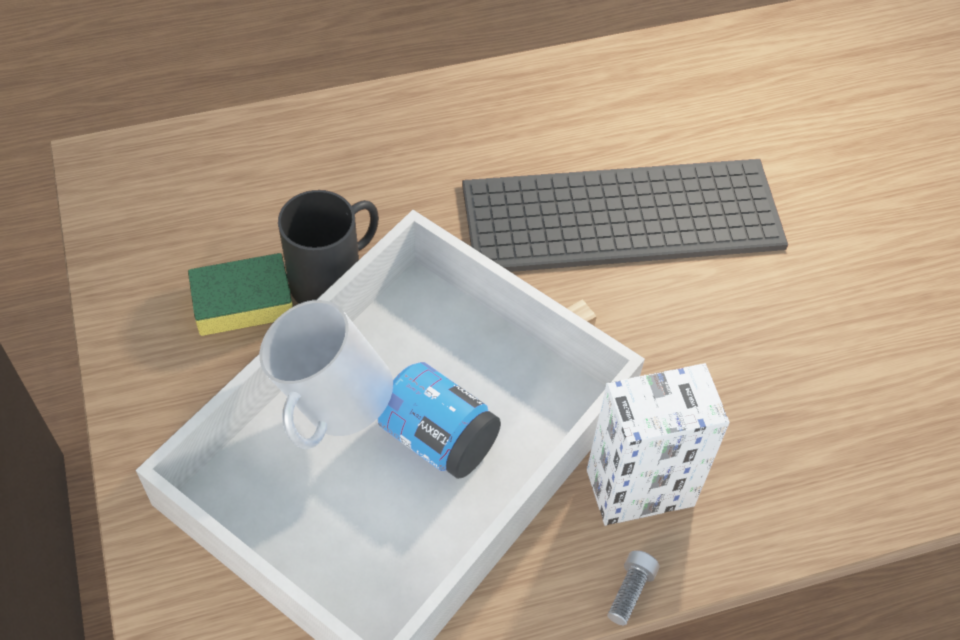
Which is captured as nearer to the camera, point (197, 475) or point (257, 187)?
point (197, 475)

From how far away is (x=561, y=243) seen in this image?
134.1 cm

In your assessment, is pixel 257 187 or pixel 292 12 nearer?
pixel 257 187

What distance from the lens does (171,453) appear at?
1.122 metres

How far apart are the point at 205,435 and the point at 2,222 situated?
133.7cm

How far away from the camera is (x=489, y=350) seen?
4.187 ft

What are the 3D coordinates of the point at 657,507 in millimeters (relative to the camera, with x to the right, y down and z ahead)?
(173, 183, 1164)

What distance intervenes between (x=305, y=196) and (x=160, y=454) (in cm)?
31.1

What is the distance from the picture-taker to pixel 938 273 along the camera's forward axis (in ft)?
4.443

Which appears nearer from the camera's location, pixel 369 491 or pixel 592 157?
pixel 369 491

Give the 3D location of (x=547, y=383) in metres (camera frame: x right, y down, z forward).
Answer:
(0.071, 0.067, 1.255)

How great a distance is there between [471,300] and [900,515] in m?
0.494

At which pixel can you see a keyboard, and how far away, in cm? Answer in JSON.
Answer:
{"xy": [623, 215], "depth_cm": 136.6}

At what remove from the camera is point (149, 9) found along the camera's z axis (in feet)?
8.617

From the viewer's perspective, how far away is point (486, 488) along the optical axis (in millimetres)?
1186

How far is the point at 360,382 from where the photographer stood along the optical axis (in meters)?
1.109

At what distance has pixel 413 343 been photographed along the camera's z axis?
1.278 m

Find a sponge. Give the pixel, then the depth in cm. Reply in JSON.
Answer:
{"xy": [239, 293], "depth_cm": 126.9}

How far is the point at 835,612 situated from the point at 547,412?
2.985 feet
